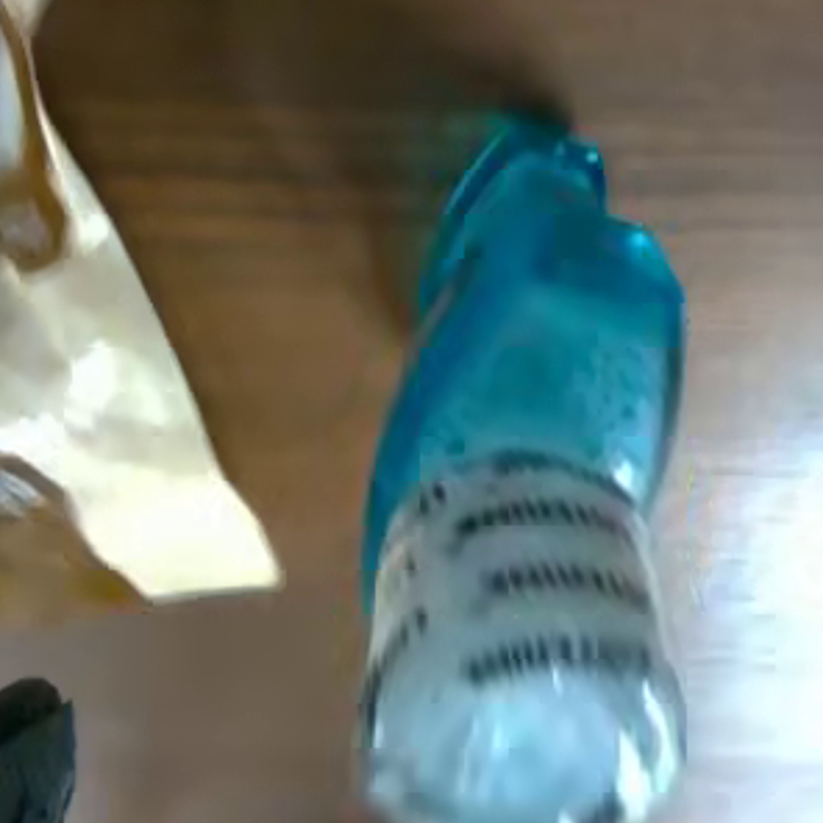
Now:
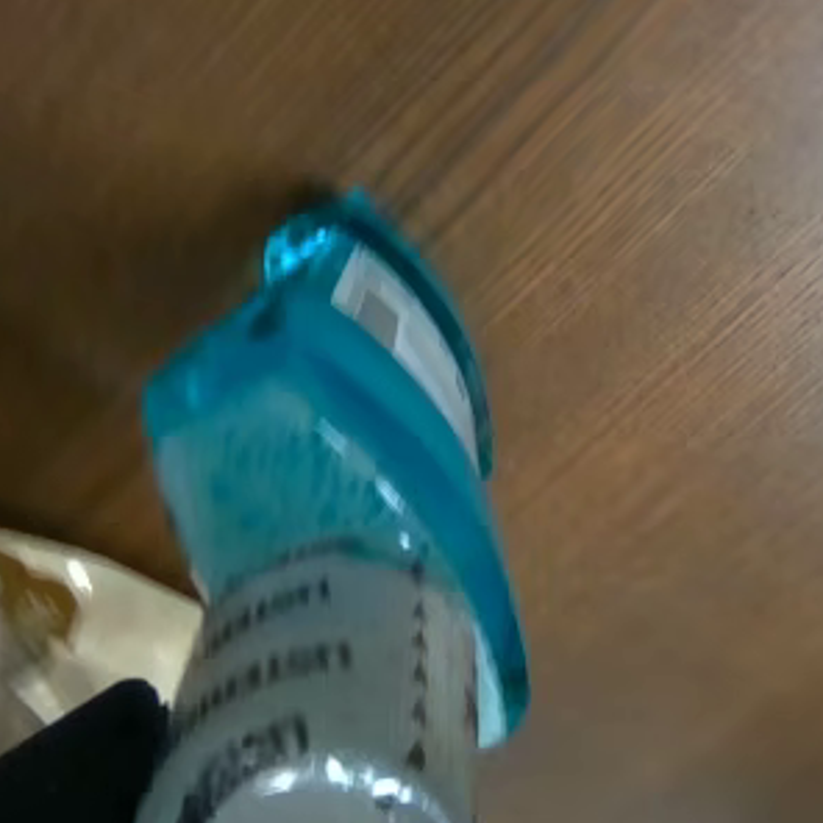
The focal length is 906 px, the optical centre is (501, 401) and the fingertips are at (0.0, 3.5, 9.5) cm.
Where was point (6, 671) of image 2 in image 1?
out of view
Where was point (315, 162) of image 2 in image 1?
[579, 92]
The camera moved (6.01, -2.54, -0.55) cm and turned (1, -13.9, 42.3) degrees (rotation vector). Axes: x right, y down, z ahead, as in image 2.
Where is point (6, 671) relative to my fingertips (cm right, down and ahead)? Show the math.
In image 1: out of view, so can't triangulate
Depth ≈ 24.7 cm
Right of the camera = (x - centre x) · depth / focal length = (6 - 501) · 24.7 / 906 = -13.5 cm
Down from the camera = (y - centre y) · depth / focal length = (671 - 401) · 24.7 / 906 = 7.4 cm
Offset = (right, down, depth) - fingertips = (-13.5, 7.4, 24.7) - (0.0, 3.5, 9.5) = (-13.5, 3.9, 15.2) cm
Between the fingers? no
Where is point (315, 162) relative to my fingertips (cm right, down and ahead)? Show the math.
In image 1: (579, 92)
Lens distortion: small
With the camera's turn undone = (579, 92) rotated by (-1, 13.9, -42.3) degrees = (556, 53)
Disparity in x = 556 - 315 = 241 px
Pixels from centre = 556 - 501 = 55 px
Depth = (focal length · move right - pixels from centre · move ahead) / disparity = (906 · 6.01 - 55 · (-0.55)) / 241 = (5445.06 - (-30.25)) / 241 = 5475.31 / 241 = 22.7 cm
Right of the camera = (x - centre x) · depth / focal length = (315 - 501) · 22.7 / 906 = -4.7 cm
Down from the camera = (y - centre y) · depth / focal length = (162 - 401) · 22.7 / 906 = -6.0 cm
Offset = (right, down, depth) - fingertips = (-4.7, -6.0, 22.7) - (0.0, 3.5, 9.5) = (-4.7, -9.5, 13.2) cm
Between the fingers? no
